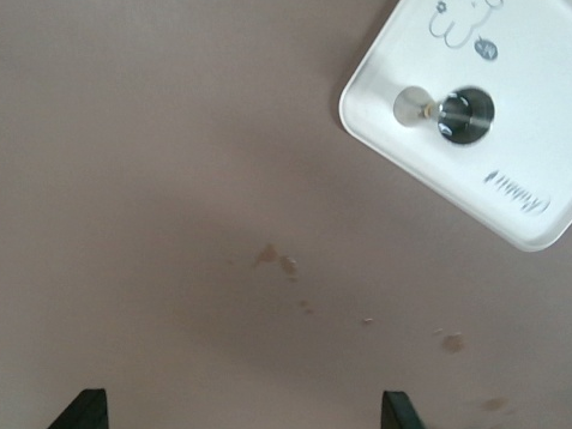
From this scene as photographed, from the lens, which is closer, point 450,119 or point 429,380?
point 450,119

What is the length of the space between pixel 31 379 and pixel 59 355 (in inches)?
1.97

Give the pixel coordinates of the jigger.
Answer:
(451, 113)

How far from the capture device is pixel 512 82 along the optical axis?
493 mm

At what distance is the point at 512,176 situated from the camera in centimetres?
52.3

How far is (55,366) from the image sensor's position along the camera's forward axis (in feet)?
1.758

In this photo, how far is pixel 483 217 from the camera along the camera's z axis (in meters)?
0.534

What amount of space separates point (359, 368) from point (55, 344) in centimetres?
37.0

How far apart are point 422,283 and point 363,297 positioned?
0.072 metres

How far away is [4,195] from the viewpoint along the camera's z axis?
0.472m

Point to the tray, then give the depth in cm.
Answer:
(570,155), 52.3 cm

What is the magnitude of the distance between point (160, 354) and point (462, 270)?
375mm

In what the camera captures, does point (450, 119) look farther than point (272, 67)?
No

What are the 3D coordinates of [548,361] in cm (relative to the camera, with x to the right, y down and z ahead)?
(34.8, 19.5, 60.9)

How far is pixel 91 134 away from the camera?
1.524ft

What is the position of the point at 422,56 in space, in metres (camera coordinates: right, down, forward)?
(0.136, -0.156, 0.475)

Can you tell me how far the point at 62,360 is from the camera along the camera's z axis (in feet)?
1.754

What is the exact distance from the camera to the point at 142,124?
18.37 inches

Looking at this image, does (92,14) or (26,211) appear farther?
(26,211)
